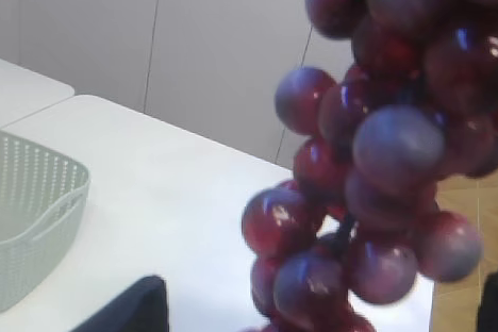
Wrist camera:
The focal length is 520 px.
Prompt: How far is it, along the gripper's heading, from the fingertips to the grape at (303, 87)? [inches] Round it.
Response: 1

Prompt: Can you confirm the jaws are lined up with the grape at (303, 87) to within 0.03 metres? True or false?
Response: false

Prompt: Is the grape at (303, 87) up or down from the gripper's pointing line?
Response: up

